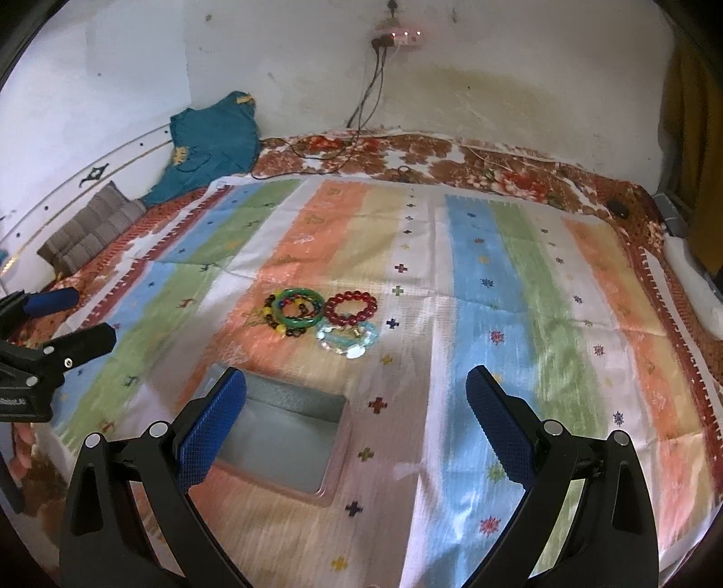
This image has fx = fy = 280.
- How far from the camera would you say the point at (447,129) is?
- 831 mm
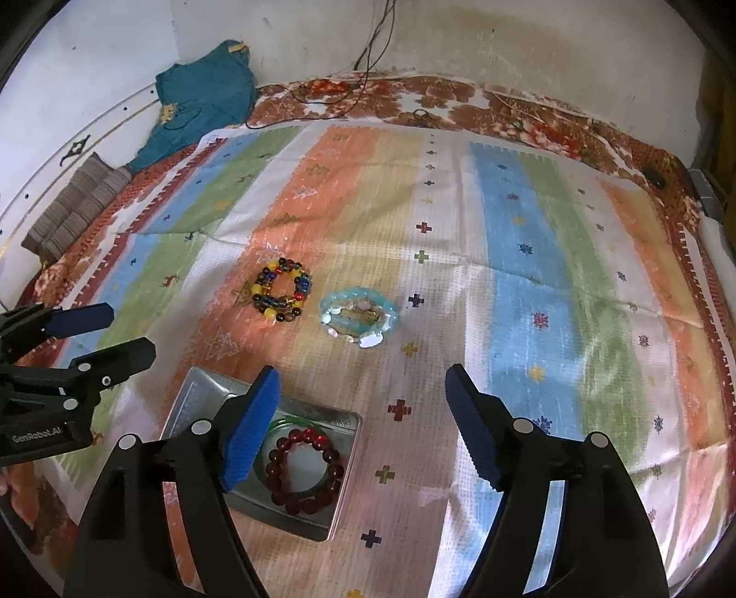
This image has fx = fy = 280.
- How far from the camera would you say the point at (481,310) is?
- 279 mm
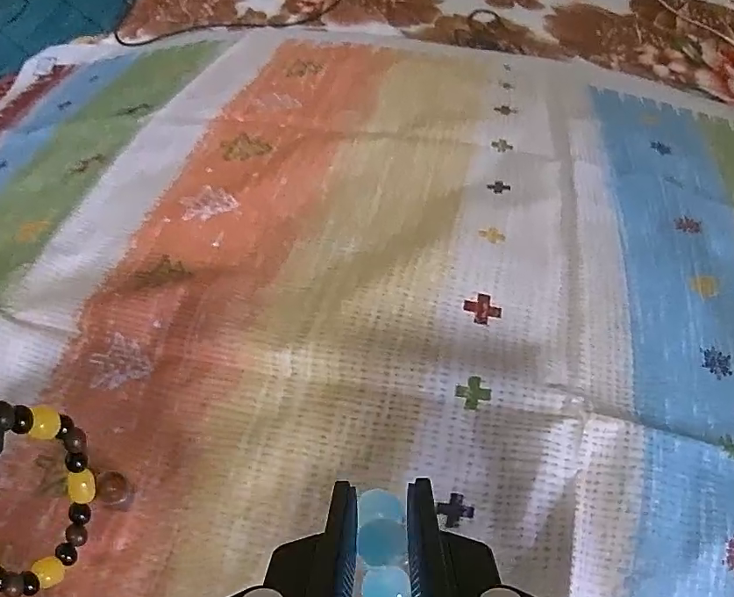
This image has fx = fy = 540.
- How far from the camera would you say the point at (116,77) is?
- 534 mm
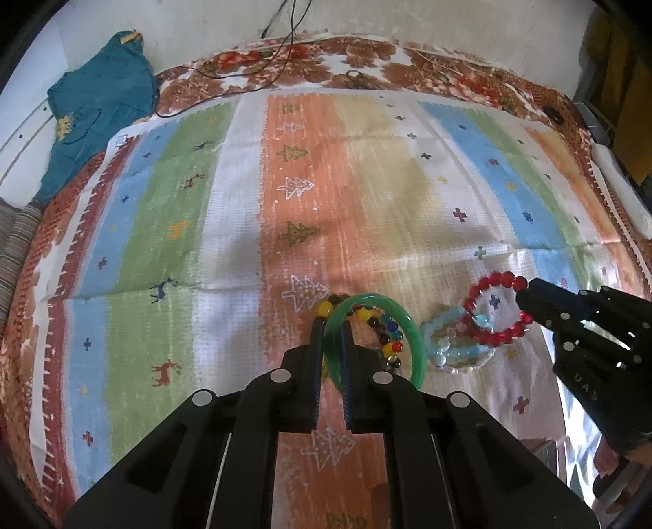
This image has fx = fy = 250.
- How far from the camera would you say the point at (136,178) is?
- 302 mm
